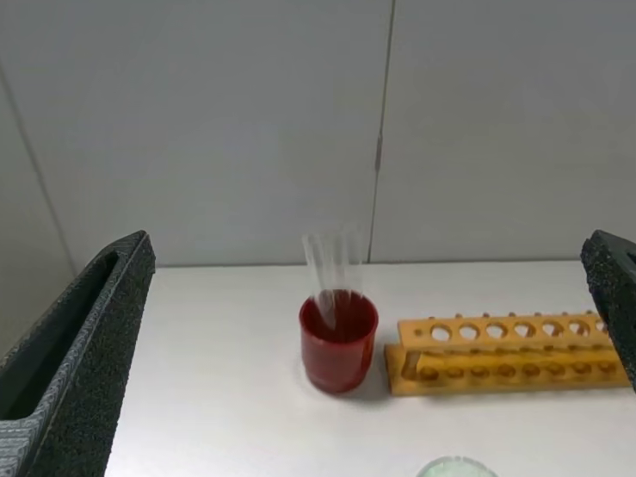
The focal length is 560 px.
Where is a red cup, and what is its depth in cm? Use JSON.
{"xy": [338, 347], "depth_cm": 54.7}
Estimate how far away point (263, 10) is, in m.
0.541
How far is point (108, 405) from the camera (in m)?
0.097
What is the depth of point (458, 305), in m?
0.713
